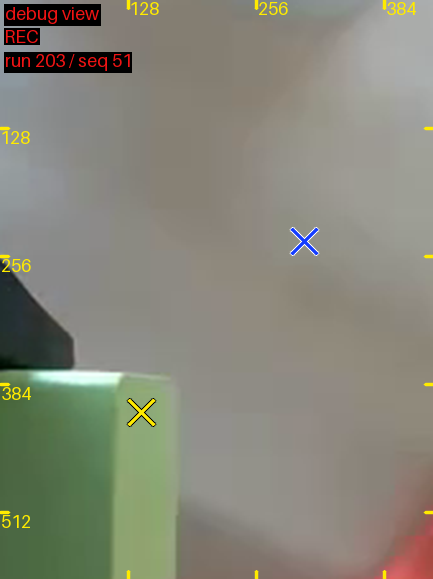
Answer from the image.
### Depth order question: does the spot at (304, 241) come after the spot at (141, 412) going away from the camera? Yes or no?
Yes.

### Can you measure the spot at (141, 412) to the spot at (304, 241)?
0.144 m.

